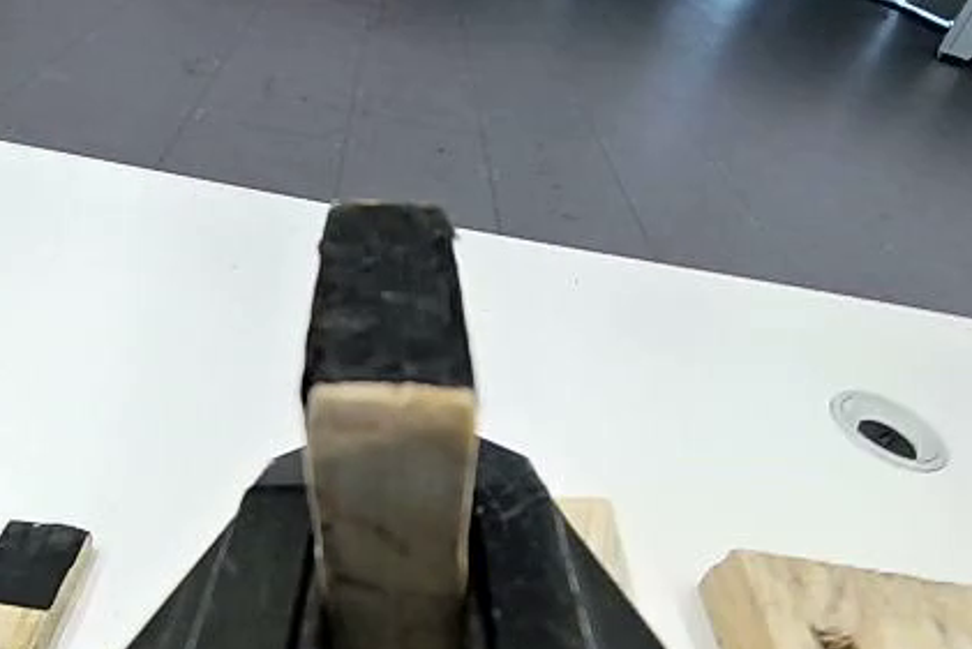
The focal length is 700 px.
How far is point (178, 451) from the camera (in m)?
0.265
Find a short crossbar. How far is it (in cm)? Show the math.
Pixel: (393, 592)
Endpoints: (317, 570), (467, 570)
Apparent size = 467 - 317 = 150 px
Physical size ≈ 1.3 cm
Depth = focal length * physical size / apparent size = 700 * 1.3 / 150 = 6.1 cm
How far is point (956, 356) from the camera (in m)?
0.441
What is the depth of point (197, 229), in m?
0.372
